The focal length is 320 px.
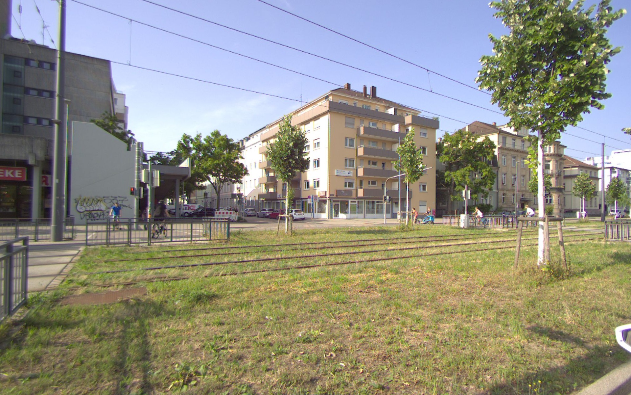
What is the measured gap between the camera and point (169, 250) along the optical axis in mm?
10255

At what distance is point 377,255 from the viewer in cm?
940

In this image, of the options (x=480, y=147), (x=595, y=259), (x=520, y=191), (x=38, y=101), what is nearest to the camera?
(x=595, y=259)

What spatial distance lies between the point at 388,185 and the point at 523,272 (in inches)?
1696

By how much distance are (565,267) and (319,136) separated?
40.2 m

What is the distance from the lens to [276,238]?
14219 mm

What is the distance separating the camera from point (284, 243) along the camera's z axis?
12.3 metres

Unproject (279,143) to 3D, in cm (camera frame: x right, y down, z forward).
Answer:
(-199, -277, 1658)

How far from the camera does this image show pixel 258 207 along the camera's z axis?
6439cm

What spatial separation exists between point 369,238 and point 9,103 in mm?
49383

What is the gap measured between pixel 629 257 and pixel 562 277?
4298 mm

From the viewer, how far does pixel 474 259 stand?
29.9ft

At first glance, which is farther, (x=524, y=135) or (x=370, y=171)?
(x=370, y=171)

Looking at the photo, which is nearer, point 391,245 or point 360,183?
point 391,245

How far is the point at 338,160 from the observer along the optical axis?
4446 cm

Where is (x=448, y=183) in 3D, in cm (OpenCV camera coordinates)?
(2359, -284, 5859)

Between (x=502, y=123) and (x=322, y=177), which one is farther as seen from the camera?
(x=322, y=177)

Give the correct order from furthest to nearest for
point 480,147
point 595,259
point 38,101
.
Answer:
point 480,147 → point 38,101 → point 595,259

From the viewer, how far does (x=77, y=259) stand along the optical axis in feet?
25.1

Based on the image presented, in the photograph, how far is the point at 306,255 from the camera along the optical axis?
9.59 metres

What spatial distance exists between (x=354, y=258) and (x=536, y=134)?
5.06 m

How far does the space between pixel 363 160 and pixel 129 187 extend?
30.9 meters

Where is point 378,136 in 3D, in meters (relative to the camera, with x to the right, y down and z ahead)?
(8.97, -9.00, 48.10)
